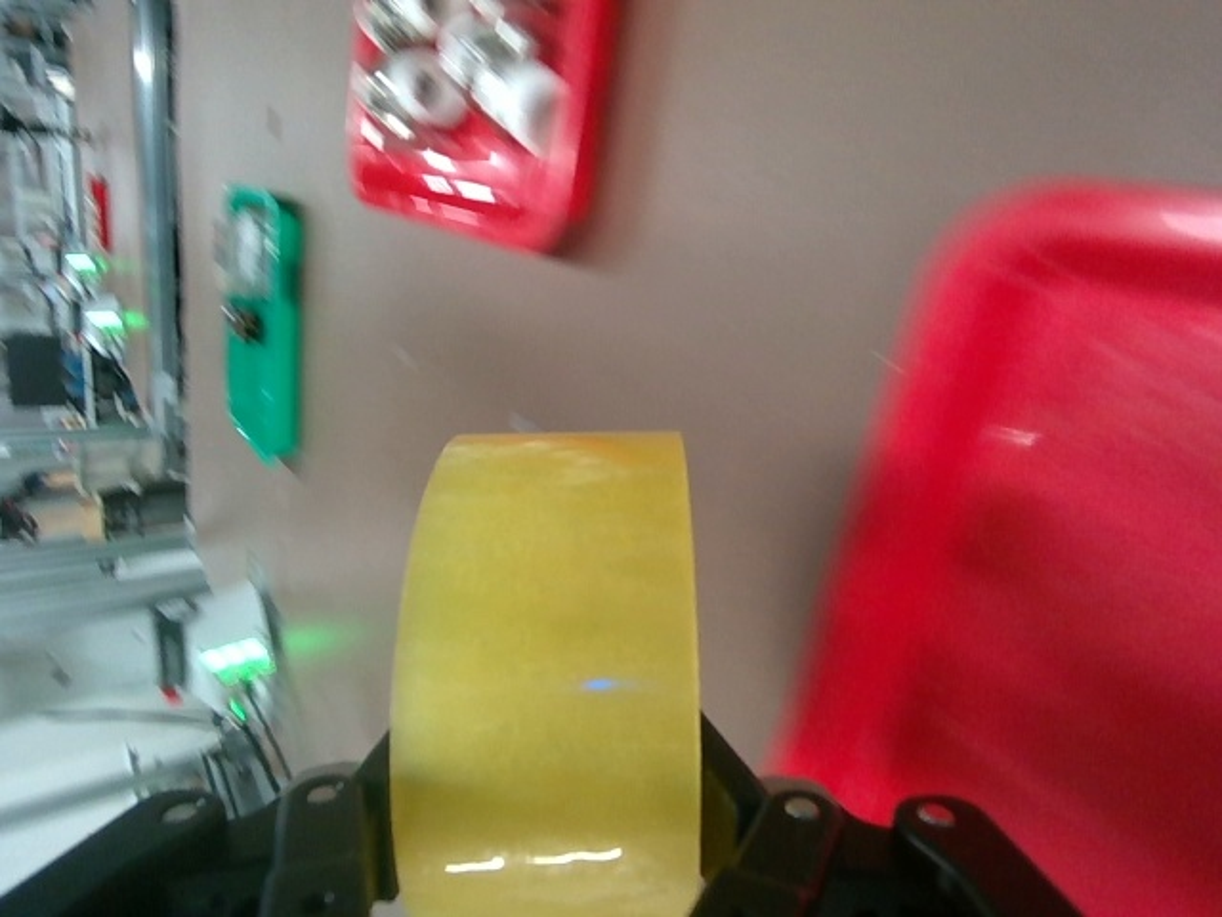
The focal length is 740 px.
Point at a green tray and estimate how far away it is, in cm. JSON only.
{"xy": [260, 256], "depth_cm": 88.0}
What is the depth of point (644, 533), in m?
0.13
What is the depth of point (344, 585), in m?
0.81
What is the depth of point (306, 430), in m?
0.88
